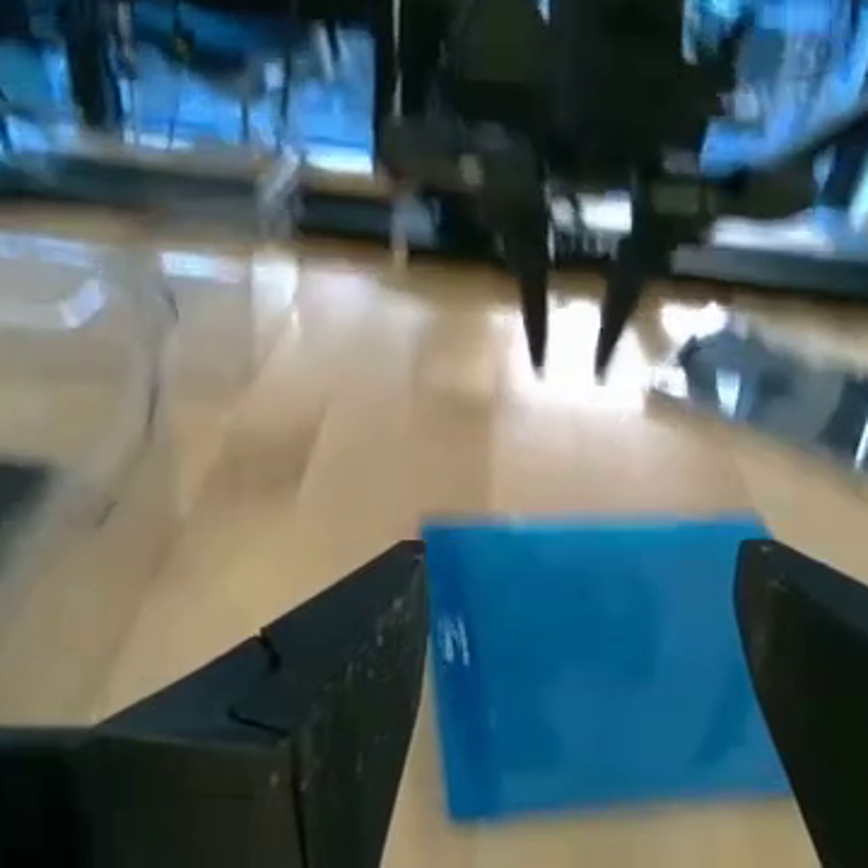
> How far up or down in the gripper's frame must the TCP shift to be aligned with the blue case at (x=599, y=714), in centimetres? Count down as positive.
14.2
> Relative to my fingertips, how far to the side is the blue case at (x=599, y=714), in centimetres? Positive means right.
3.0
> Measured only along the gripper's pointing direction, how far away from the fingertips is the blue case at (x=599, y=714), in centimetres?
14.6
